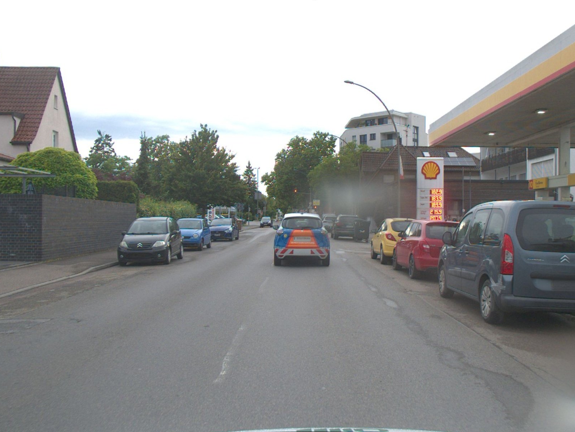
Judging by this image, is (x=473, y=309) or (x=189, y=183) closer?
(x=473, y=309)

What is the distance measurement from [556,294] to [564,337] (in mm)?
596

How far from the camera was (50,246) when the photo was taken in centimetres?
1861

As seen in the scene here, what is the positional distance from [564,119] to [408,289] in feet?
47.8

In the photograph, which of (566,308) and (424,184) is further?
(424,184)

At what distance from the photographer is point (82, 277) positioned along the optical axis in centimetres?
1569

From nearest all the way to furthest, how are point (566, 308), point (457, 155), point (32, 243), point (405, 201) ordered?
point (566, 308) < point (32, 243) < point (405, 201) < point (457, 155)

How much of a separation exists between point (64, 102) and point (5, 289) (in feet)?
100

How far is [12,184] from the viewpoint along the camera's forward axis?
76.2 ft

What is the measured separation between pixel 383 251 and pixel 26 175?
468 inches

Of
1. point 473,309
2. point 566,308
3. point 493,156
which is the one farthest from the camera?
point 493,156

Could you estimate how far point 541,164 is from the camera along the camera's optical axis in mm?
42848

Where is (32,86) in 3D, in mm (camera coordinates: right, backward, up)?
(-16581, -38490, 8030)

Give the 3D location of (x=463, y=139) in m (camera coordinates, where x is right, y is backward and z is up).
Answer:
(8.85, -28.77, 3.67)

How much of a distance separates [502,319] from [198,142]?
46.5 metres

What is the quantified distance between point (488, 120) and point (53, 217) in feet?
54.8

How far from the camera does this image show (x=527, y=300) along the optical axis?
7.79 metres

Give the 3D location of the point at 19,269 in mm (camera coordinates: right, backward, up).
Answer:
(-7304, -16183, -1398)

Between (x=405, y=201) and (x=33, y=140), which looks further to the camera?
(x=405, y=201)

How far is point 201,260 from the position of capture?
69.3 ft

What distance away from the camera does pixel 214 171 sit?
49.8 metres

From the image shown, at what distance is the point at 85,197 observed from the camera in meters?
24.1

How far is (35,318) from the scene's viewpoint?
30.6 ft
